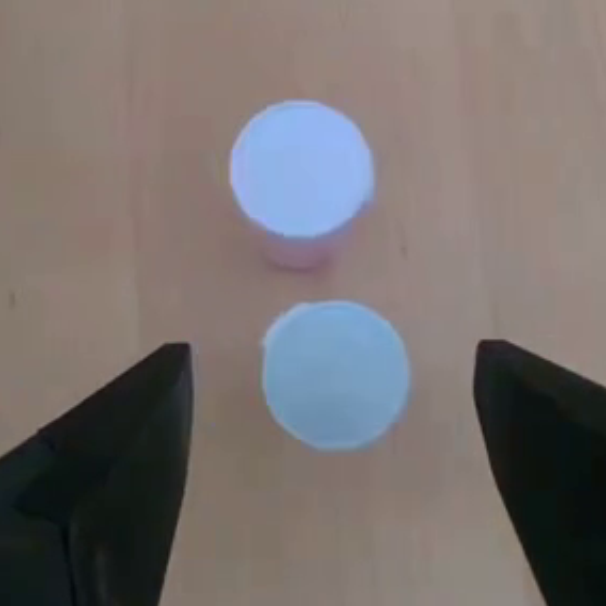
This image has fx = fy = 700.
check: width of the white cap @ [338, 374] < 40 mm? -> Yes
